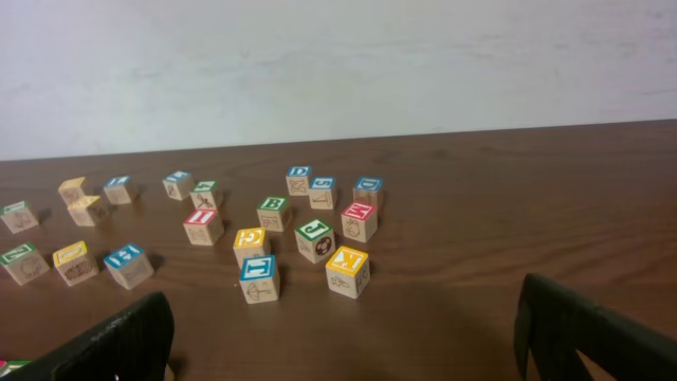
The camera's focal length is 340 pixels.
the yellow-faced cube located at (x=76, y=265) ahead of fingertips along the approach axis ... 21.9cm
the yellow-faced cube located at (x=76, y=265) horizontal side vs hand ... left
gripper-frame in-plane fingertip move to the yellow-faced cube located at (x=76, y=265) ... 27.4cm to the left and 15.1cm down
